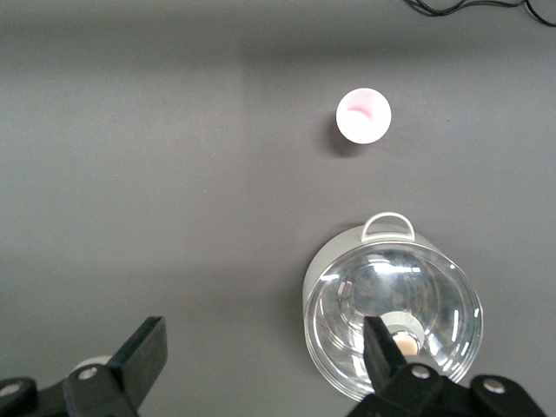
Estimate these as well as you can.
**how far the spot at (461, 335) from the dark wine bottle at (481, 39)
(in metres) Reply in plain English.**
No dark wine bottle in view, so I can't say.

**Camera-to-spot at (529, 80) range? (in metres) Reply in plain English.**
The camera is 0.530 m from the spot at (529, 80).

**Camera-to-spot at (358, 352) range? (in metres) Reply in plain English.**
Estimated at 0.547 m.

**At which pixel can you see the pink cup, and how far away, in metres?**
(363, 116), 0.534 m

